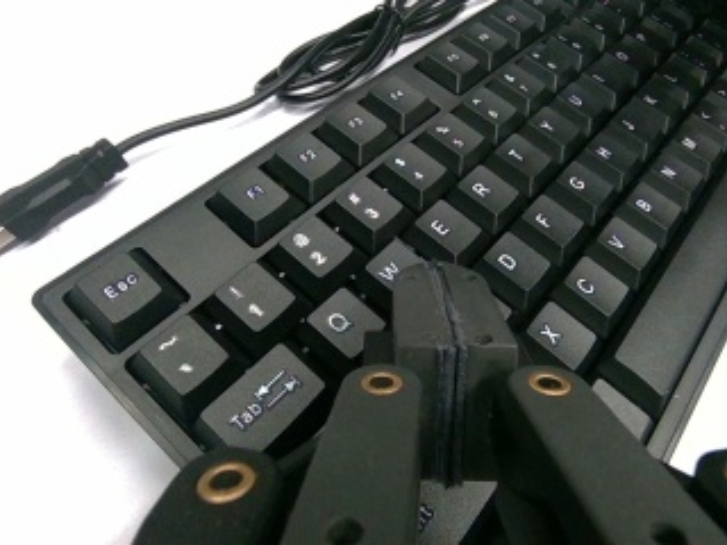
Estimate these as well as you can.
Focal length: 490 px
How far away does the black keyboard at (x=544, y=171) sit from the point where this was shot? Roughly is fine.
approx. 14 centimeters

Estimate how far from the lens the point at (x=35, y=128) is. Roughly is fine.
approx. 16 centimeters

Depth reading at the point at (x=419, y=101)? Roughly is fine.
approx. 15 centimeters

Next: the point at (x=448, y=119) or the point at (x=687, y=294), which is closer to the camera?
the point at (x=687, y=294)

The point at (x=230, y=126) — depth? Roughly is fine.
approx. 17 centimeters

